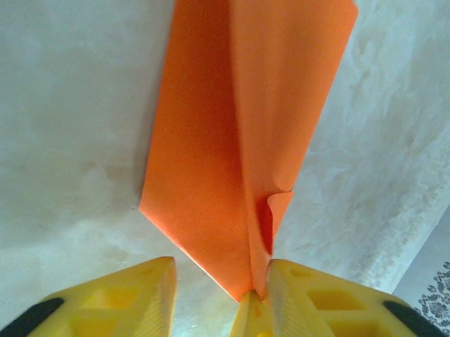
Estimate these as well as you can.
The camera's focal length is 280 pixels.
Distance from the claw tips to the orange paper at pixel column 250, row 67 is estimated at 7.8 centimeters.
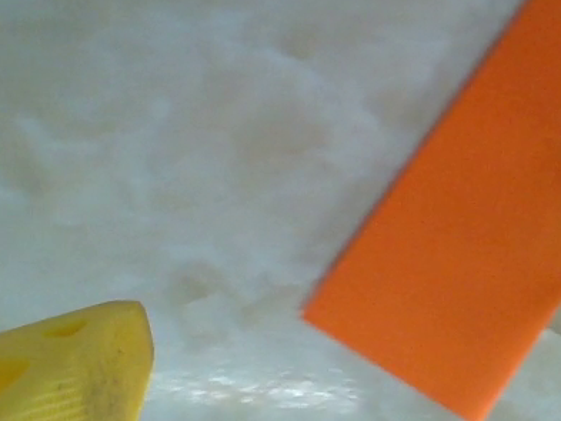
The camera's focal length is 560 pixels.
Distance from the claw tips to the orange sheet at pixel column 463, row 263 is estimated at 12.7 centimeters.
